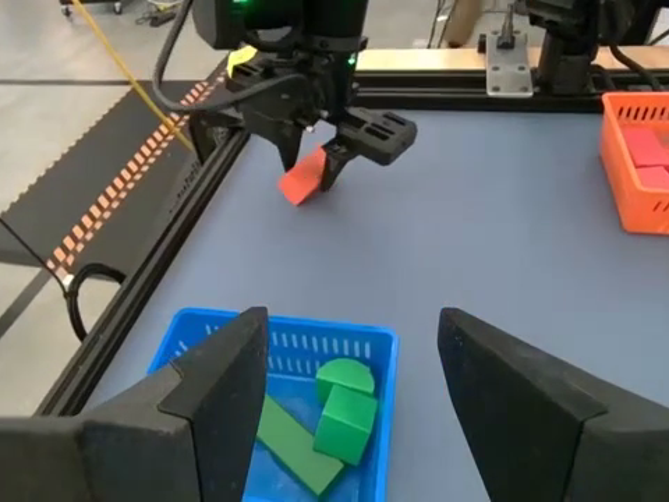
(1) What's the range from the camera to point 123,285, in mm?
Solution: The camera is separated from point 123,285 by 386mm.
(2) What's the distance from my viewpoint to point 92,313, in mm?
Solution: Point 92,313 lies at roughly 1441mm from the camera.
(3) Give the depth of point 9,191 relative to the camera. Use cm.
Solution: Measured from the camera, point 9,191 is 208.4cm away.
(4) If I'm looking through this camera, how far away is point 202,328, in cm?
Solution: From the lens, point 202,328 is about 31.5cm away.
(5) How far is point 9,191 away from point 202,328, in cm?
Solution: The estimated distance from point 202,328 to point 9,191 is 233.1cm.
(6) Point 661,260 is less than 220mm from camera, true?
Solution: No.
